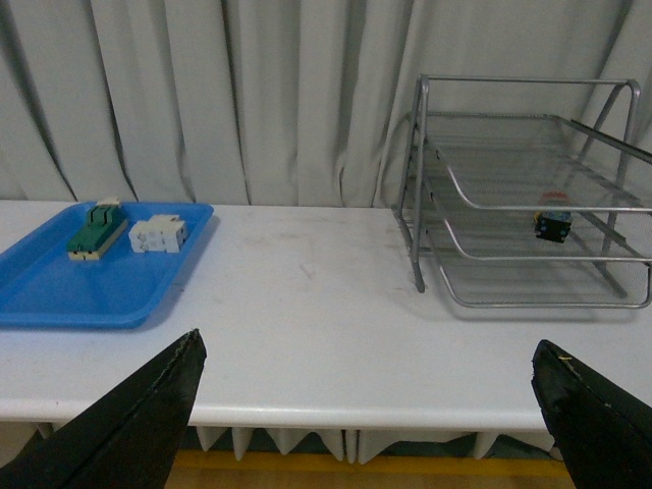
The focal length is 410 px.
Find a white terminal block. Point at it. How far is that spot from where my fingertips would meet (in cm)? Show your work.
Where the fingertips would meet: at (361, 336), depth ≈ 10.2 cm
White terminal block: at (164, 233), depth ≈ 61.6 cm
Forward = object depth - fingertip depth = 61.6 - 10.2 = 51.4 cm
Right of the fingertips ≈ -25.4 cm
Down from the fingertips ≈ -4.7 cm
Distance = √(forward² + right² + down²) = √(51.4² + (-25.4)² + (-4.7)²) = 57.5 cm
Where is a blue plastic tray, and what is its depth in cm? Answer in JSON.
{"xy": [48, 290], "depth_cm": 54.6}
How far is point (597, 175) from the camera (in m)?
0.614
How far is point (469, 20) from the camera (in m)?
0.578
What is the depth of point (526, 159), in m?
0.680
